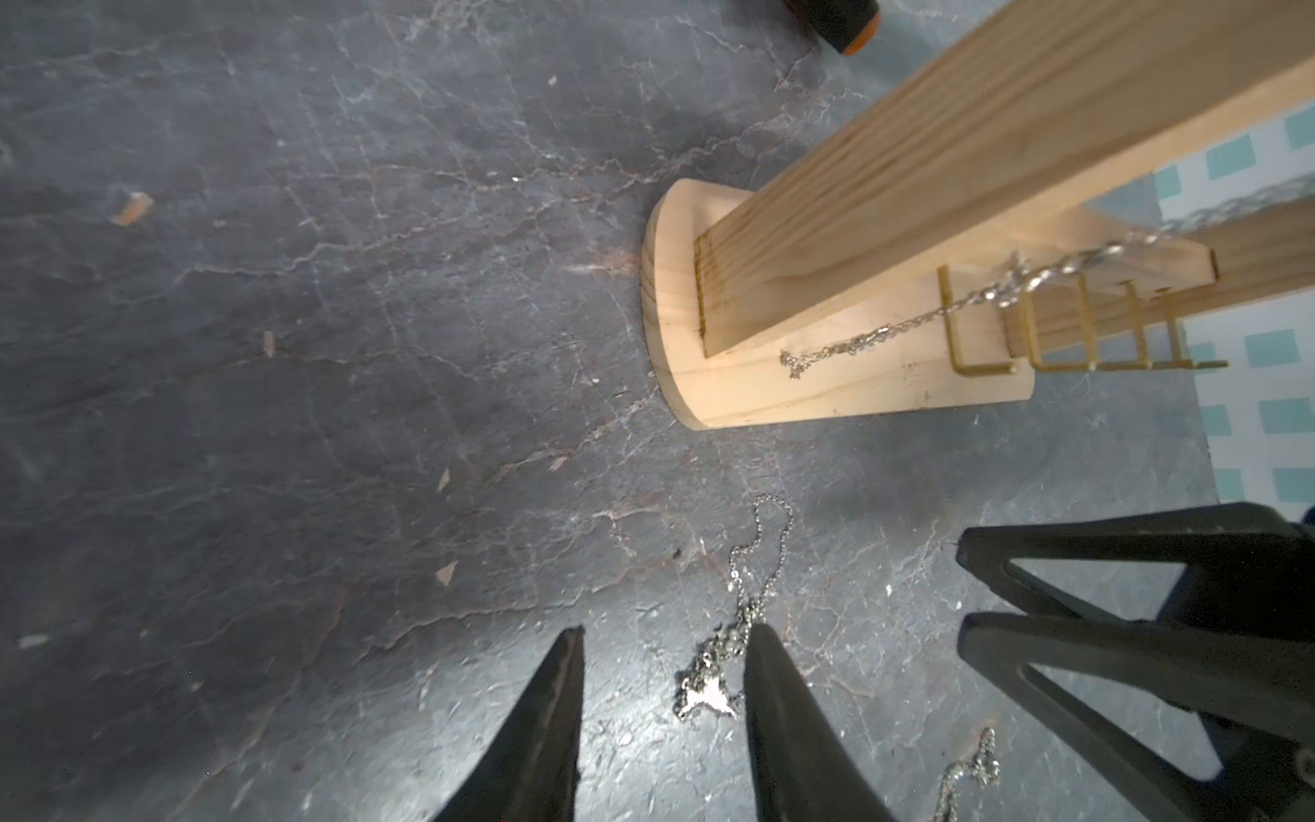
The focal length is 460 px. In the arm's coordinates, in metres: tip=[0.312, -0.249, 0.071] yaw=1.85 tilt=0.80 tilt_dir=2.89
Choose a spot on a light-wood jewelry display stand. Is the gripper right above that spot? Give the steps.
Light-wood jewelry display stand: pixel (1079, 92)
Where the gripper would land: (578, 603)
Offset right in the picture ≈ 0.051 m
Offset up in the picture ≈ 0.097 m
Picture right, in the arm's axes = (cos(yaw), sin(yaw)) = (cos(1.85), sin(1.85)) = (-0.276, 0.961)
Picture up, in the arm's axes = (-sin(yaw), cos(yaw)) = (-0.961, -0.276)
Move = offset right × picture right + offset up × picture up = 0.051 × (-0.276, 0.961) + 0.097 × (-0.961, -0.276) = (-0.107, 0.022) m
Target = tip + move = (0.312, -0.249) + (-0.107, 0.022) = (0.205, -0.227) m
Distance to move = √((-0.107)² + 0.022²) = 0.109 m
Lined up (within 0.02 m)? 0.109 ≥ 0.02, so no
